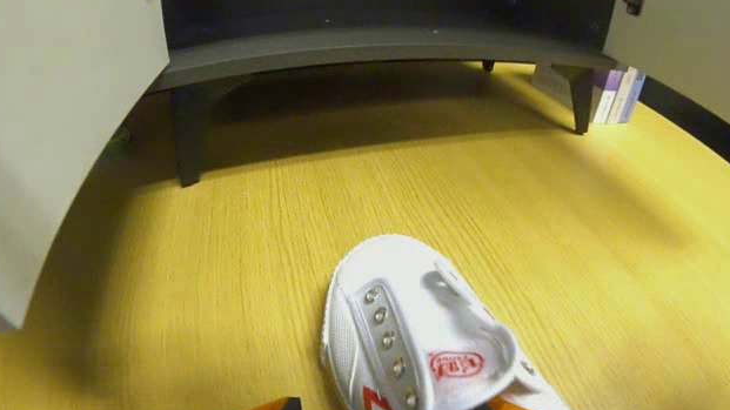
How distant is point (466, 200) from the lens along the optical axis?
31.2cm

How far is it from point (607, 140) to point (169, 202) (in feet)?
1.690

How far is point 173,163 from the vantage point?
35.1 centimetres

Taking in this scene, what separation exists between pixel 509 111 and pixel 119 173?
476mm

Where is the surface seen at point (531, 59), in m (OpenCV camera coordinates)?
(0.152, -0.157, 0.301)

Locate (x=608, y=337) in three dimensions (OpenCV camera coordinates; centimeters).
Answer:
(16.7, 10.1, 20.3)

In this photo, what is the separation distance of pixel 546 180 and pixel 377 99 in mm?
236

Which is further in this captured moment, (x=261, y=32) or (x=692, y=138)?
(x=692, y=138)

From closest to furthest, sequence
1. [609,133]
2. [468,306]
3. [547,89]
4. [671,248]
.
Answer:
[468,306], [671,248], [609,133], [547,89]

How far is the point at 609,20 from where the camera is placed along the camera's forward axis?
0.317 m

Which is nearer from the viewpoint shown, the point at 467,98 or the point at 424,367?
the point at 424,367

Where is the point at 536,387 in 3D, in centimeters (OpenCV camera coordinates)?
(7.6, 9.1, 13.5)

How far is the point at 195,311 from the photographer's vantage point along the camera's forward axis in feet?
0.723

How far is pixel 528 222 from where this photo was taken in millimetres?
291

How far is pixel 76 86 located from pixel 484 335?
21.2cm

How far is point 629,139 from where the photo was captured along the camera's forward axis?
427 mm

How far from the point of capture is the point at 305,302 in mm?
230

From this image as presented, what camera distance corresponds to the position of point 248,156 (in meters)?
0.358

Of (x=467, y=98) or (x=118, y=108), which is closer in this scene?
(x=118, y=108)

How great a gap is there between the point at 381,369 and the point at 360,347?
0.81 inches

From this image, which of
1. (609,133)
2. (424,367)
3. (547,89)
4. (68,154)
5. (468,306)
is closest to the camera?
(68,154)

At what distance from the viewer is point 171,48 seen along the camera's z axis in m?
0.288

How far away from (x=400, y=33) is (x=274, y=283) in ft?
0.850
